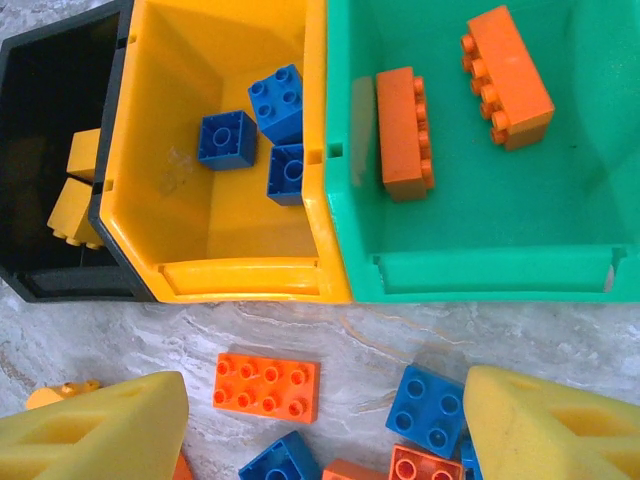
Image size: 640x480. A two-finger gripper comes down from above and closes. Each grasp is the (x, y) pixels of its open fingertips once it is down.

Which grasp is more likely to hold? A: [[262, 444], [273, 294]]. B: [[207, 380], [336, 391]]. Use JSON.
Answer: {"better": "B", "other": "blocked"}

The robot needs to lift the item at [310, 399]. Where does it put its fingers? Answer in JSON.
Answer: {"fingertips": [[264, 432], [270, 338]]}

